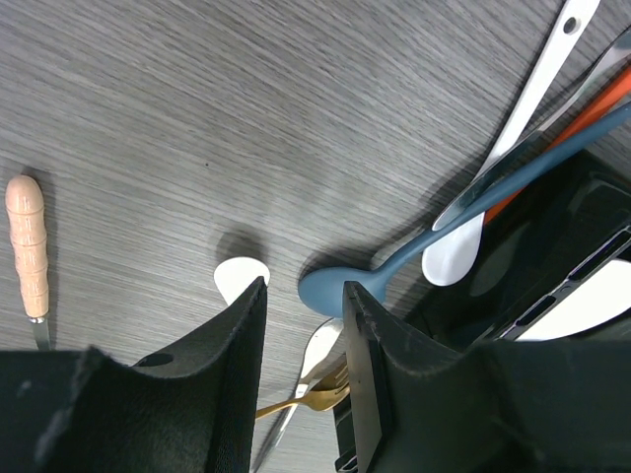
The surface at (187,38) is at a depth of 0.123 meters.
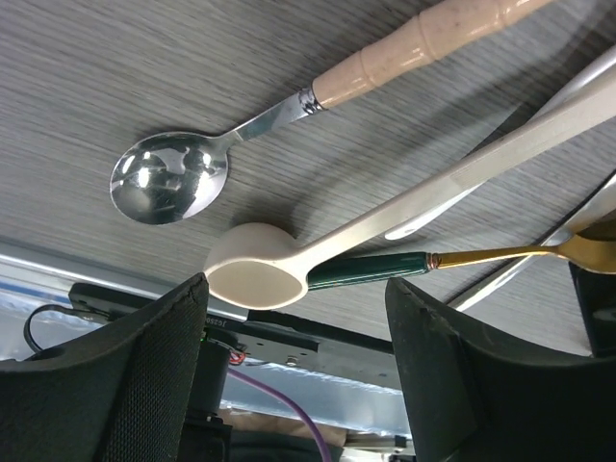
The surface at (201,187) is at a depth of 0.134 meters.
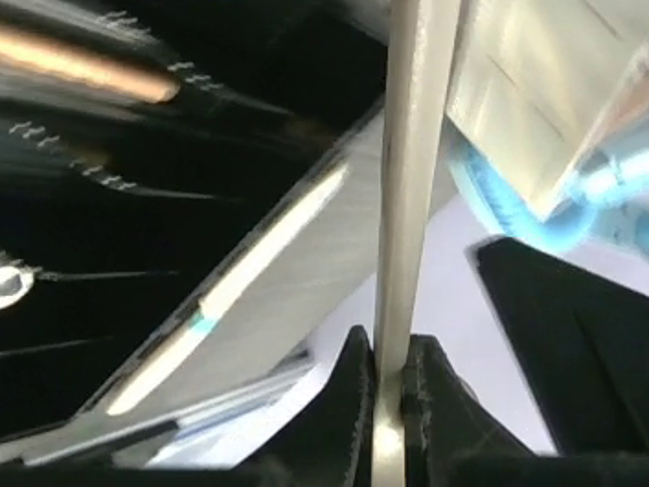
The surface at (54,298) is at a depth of 0.293 meters.
